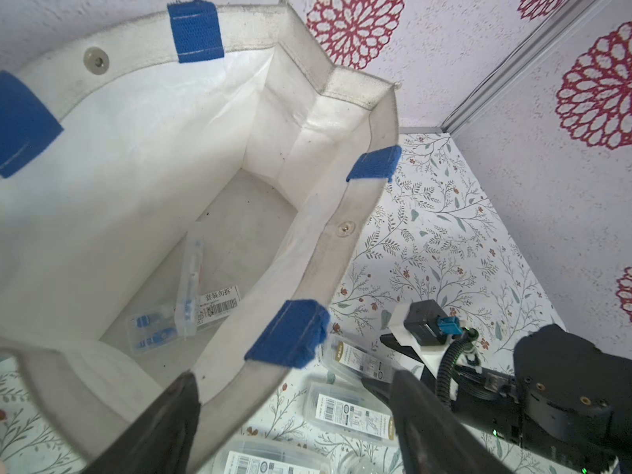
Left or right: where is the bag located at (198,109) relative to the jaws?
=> left
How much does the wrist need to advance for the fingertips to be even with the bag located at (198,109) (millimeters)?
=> 198 mm
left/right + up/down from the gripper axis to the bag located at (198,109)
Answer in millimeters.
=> left by 93 mm; up by 75 mm
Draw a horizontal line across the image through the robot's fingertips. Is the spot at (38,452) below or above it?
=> below
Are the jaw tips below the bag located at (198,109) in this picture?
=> yes
